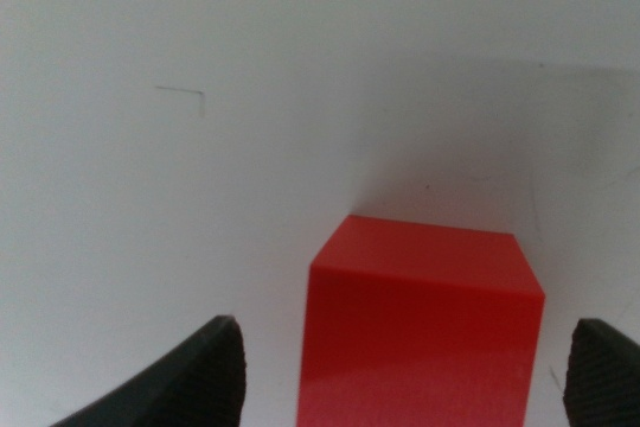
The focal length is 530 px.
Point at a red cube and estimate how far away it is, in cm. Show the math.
Location: (420, 326)
Edges: (304, 318), (537, 340)
Apparent size = sqrt((537 - 304)^2 + (340 - 318)^2) = 234 px
Actual size: about 4.7 cm
Distance = focal length * actual size / apparent size = 530 * 4.7 / 234 = 10.6 cm
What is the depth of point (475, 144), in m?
0.148
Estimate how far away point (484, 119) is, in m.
0.147
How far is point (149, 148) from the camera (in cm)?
15.8
